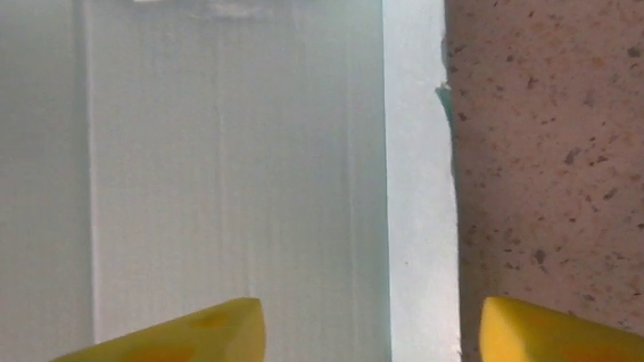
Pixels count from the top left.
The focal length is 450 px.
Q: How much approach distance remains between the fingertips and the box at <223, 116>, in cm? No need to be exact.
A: 7
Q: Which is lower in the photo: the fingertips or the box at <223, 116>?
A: the fingertips
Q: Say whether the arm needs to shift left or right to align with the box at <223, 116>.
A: left
